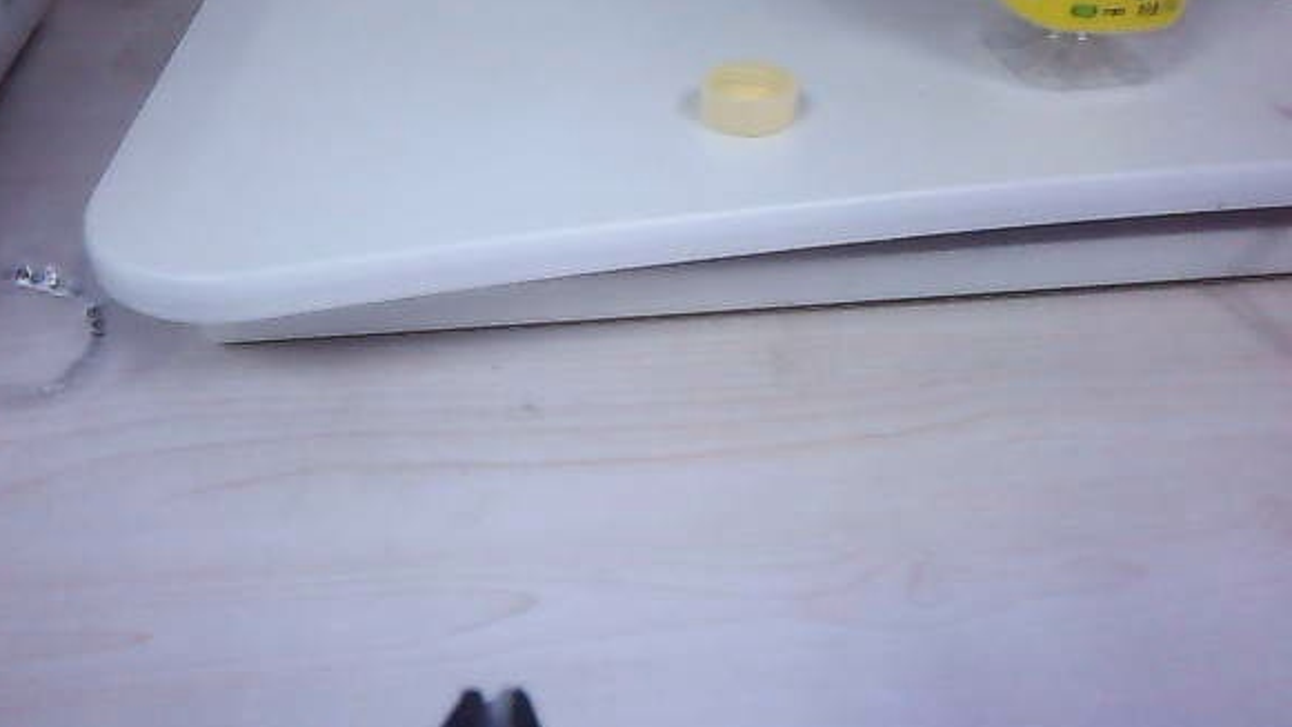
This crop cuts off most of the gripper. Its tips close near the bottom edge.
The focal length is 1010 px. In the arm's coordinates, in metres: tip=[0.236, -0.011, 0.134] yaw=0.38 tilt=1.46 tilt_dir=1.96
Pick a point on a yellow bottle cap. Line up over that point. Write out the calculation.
Yellow bottle cap: pixel (750, 101)
Spot straight below the gripper: below the picture
Error right in the picture ≈ 0.054 m
Error up in the picture ≈ 0.266 m
Picture right, in the arm's axes = (cos(yaw), sin(yaw)) = (cos(0.38), sin(0.38)) = (0.929, 0.371)
Picture up, in the arm's axes = (-sin(yaw), cos(yaw)) = (-0.371, 0.929)
Move = error right · picture right + error up · picture up = 0.054 · (0.929, 0.371) + 0.266 · (-0.371, 0.929) = (-0.049, 0.267) m
Goal = tip + move = (0.236, -0.011) + (-0.049, 0.267) = (0.187, 0.256) m
Distance to move = √((-0.049)² + 0.267²) = 0.271 m
Already lined up (within 0.02 m)? 0.271 ≥ 0.02, so no
